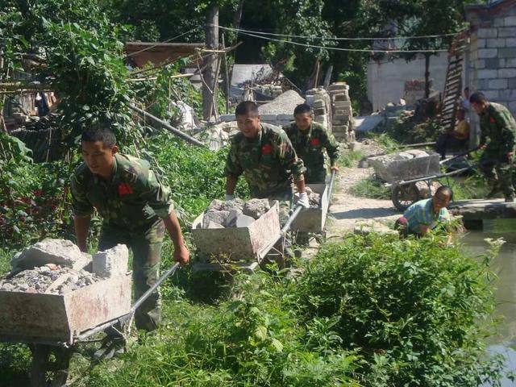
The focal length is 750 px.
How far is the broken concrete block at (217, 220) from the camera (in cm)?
626.2
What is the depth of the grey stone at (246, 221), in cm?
602.0
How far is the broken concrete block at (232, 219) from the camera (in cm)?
609.0
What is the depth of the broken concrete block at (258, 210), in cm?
639.8
